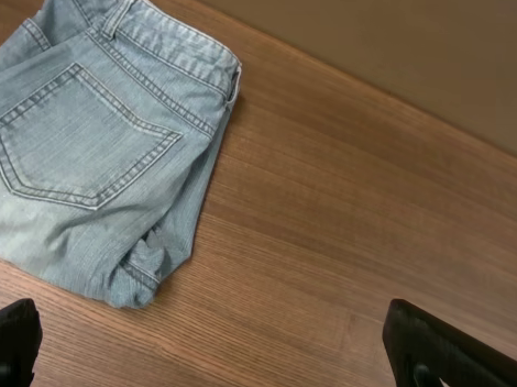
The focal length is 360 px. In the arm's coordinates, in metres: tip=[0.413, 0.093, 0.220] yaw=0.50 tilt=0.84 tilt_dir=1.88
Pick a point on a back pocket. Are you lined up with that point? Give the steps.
Back pocket: at (74, 145)
Going straight down, the gripper lands at: (157, 324)
Error right in the picture ≈ -0.083 m
Error up in the picture ≈ 0.143 m
Picture right, in the arm's axes = (cos(yaw), sin(yaw)) = (cos(0.50), sin(0.50)) = (0.878, 0.479)
Picture up, in the arm's axes = (-sin(yaw), cos(yaw)) = (-0.479, 0.878)
Move = error right × picture right + error up × picture up = -0.083 × (0.878, 0.479) + 0.143 × (-0.479, 0.878) = (-0.141, 0.086) m
Target = tip + move = (0.413, 0.093) + (-0.141, 0.086) = (0.272, 0.179) m
Distance to move = √((-0.141)² + 0.086²) = 0.165 m
Lined up (within 0.02 m)? 0.165 ≥ 0.02, so no
